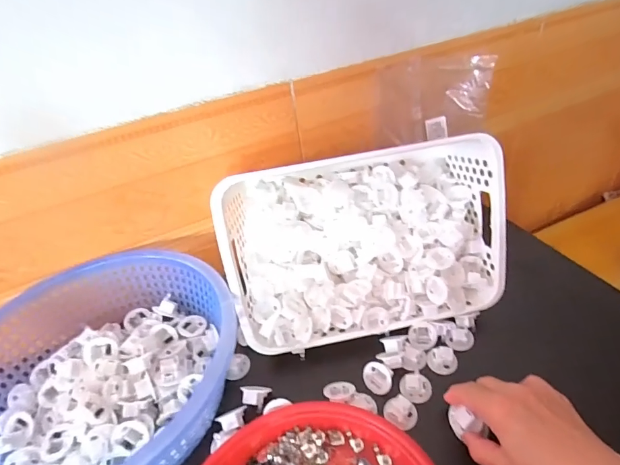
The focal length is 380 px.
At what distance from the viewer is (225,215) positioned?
1.323 feet

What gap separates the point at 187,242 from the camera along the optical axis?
0.53 m

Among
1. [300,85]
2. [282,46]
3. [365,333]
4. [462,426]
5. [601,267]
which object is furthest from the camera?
[282,46]

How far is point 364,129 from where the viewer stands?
0.56 metres

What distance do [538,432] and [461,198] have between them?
266 mm

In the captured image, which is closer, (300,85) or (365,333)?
(365,333)

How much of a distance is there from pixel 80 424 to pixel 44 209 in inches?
8.97

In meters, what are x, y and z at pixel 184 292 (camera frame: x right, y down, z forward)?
(-0.157, 0.075, 0.490)

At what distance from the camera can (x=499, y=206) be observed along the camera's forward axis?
0.42 m

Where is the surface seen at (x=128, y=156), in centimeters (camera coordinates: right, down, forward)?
(-20.5, -8.6, 44.5)

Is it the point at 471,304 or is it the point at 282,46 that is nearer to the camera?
the point at 471,304

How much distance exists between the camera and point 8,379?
0.43 m

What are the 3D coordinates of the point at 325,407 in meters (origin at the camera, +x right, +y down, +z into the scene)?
(0.016, 0.177, 0.388)

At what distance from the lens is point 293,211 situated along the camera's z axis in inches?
18.20

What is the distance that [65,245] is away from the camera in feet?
1.53

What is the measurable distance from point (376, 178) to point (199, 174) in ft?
0.74

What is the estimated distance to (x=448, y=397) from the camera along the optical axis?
0.37 m

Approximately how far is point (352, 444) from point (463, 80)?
48.2 cm

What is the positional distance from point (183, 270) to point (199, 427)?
0.18 m

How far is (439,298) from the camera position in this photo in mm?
442

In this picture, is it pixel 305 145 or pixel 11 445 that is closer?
pixel 11 445

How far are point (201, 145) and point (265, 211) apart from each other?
0.11 metres

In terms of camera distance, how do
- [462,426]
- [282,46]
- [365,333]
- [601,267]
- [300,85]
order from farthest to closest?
[282,46] > [601,267] > [300,85] > [365,333] > [462,426]
